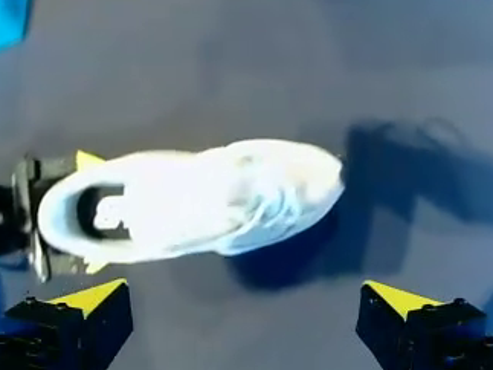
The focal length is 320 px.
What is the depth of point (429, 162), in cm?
36.6
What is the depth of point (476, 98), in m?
0.379
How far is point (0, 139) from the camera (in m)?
0.335
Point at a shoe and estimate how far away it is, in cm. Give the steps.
Location: (240, 197)
Endpoints: (184, 153), (195, 252)
Span in pixels = sqrt((195 - 184)^2 + (252 - 153)^2) = 100 px
Actual span ≈ 8.2 cm
Distance from the camera = focal length * actual span / span in pixels = 320 * 8.2 / 100 = 26.2 cm
